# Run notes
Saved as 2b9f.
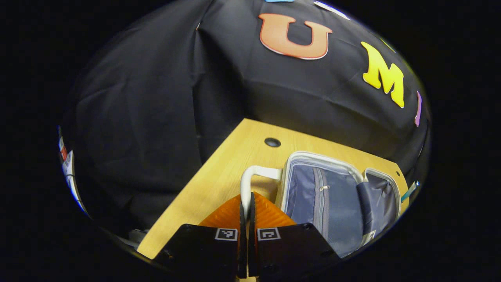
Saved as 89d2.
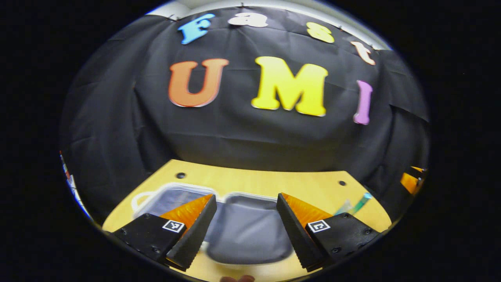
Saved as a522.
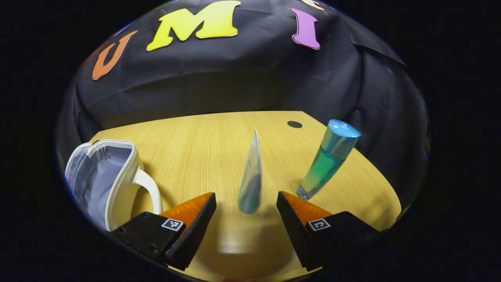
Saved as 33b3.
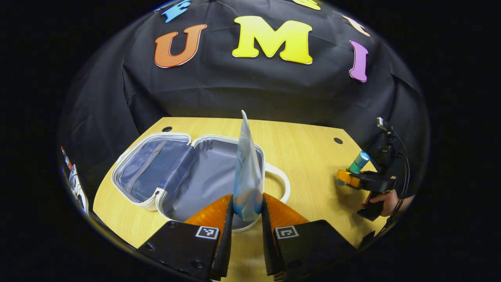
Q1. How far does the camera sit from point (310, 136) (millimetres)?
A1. Somewhere near 547 millimeters.

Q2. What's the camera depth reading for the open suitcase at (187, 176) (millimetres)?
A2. About 290 millimeters.

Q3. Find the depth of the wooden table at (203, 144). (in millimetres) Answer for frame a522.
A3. Close to 295 millimeters.

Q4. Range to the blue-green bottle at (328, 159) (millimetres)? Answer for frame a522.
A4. About 122 millimeters.

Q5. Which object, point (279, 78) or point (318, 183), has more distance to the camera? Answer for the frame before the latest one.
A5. That's point (279, 78).

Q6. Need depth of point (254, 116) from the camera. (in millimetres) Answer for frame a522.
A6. About 462 millimeters.

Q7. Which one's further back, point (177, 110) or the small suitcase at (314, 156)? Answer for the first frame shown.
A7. It's point (177, 110).

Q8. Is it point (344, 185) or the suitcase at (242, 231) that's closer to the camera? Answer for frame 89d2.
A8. That would be the suitcase at (242, 231).

